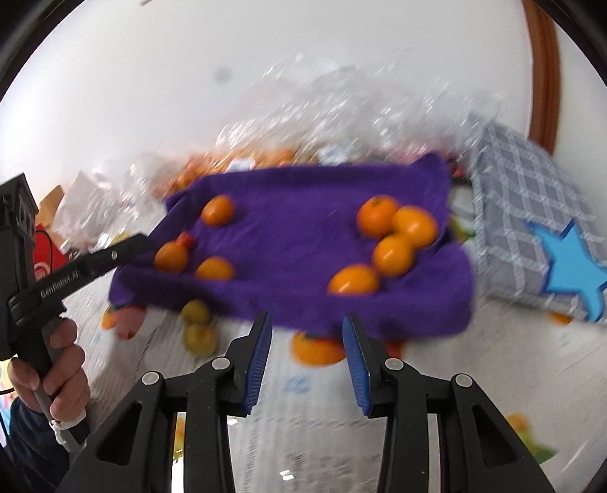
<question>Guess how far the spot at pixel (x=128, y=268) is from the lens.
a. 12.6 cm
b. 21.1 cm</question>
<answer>b</answer>
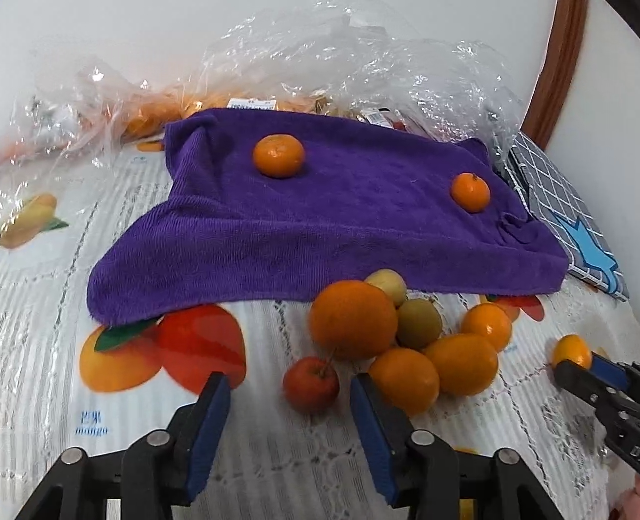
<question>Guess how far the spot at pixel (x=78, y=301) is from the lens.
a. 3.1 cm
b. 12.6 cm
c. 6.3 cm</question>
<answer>b</answer>
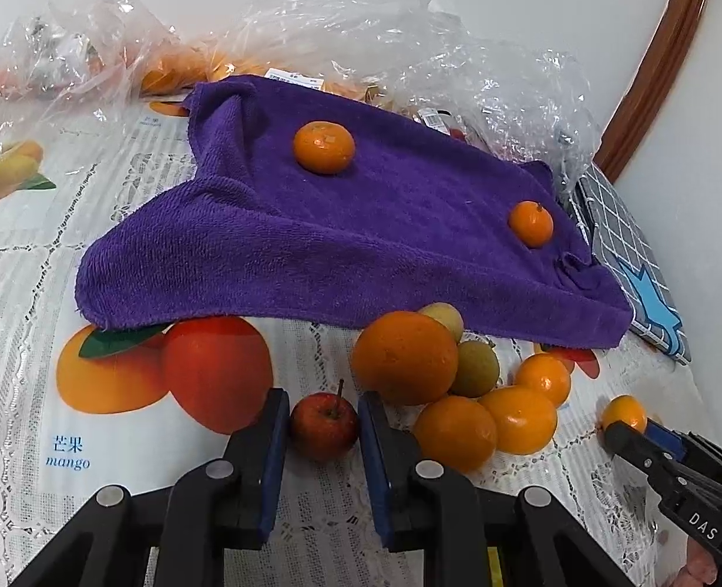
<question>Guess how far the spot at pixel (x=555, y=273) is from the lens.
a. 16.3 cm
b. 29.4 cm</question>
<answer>b</answer>
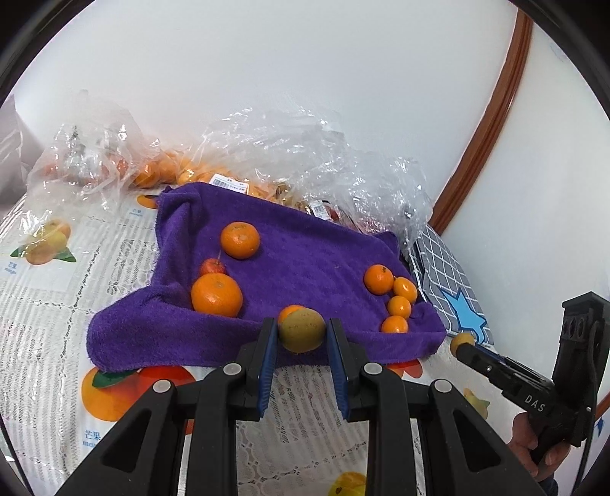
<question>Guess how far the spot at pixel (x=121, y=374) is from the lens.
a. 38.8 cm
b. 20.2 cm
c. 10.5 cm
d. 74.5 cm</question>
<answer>c</answer>
